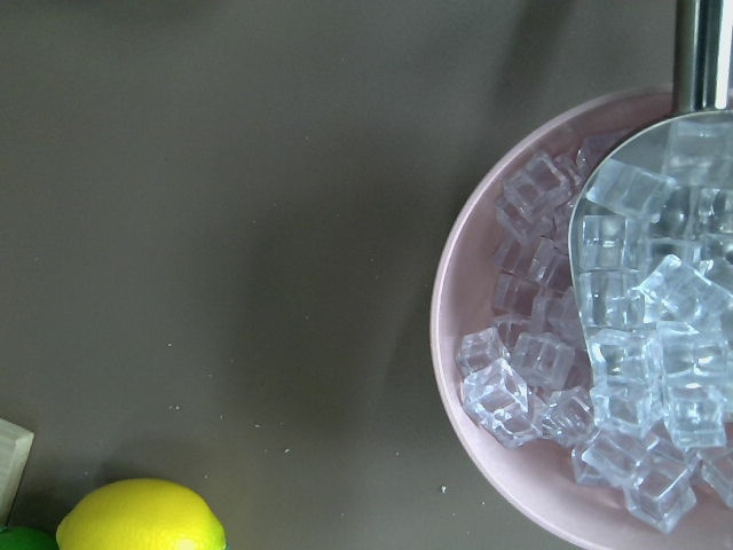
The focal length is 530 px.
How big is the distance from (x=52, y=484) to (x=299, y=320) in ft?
0.639

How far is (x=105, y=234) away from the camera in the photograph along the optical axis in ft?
1.096

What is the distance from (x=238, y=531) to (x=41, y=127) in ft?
0.933

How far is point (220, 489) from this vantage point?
1.102 feet

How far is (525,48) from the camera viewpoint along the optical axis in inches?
12.44

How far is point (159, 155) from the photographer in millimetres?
330

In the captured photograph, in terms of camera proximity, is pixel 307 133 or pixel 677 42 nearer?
pixel 677 42

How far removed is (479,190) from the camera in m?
0.223

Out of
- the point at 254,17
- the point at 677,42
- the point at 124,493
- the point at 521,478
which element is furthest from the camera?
the point at 254,17

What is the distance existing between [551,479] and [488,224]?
0.439 feet

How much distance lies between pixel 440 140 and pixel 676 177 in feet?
0.444

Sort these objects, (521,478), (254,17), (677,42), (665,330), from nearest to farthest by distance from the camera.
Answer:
(677,42), (665,330), (521,478), (254,17)

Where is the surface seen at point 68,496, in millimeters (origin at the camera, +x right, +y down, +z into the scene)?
(-194, 145, 342)

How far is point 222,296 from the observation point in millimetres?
332

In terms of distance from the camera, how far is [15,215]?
0.337 m

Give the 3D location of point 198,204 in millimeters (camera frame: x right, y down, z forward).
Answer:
(-105, -43, 330)

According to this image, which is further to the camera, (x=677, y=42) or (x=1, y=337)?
(x=1, y=337)

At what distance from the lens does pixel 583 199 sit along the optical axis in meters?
0.232

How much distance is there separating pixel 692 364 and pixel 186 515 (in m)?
0.270

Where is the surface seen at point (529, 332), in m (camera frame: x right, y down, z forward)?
(0.084, 0.031, 0.277)

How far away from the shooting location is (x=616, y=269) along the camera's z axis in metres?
0.233

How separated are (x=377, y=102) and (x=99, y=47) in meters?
0.178
